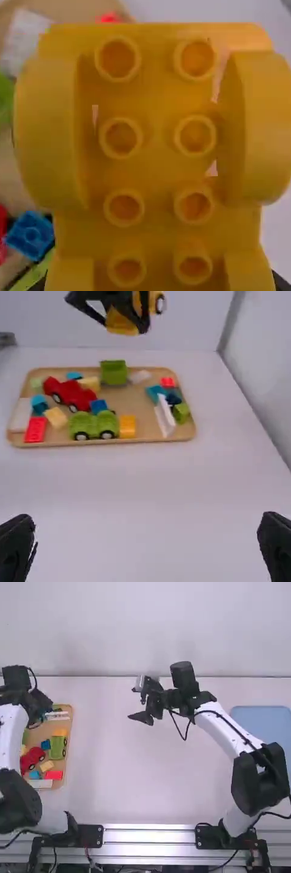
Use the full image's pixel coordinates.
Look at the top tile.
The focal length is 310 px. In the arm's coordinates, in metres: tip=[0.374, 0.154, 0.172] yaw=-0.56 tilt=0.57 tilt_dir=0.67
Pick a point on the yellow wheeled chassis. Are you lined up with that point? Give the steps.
Yellow wheeled chassis: at (156, 165)
Where the gripper would land: (160, 287)
Offset right in the picture ≈ -0.006 m
Offset up in the picture ≈ 0.035 m
Picture right, in the arm's axes = (cos(yaw), sin(yaw)) = (cos(-0.56), sin(-0.56)) = (0.847, -0.531)
Picture up, in the arm's axes = (-sin(yaw), cos(yaw)) = (0.531, 0.847)
Move = offset right × picture right + offset up × picture up = -0.006 × (0.847, -0.531) + 0.035 × (0.531, 0.847) = (0.014, 0.033) m
Goal = tip + move = (0.374, 0.154) + (0.014, 0.033) = (0.388, 0.187) m
Distance to move = √(0.014² + 0.033²) = 0.036 m
Lined up (within 0.02 m)? 0.036 ≥ 0.02, so no
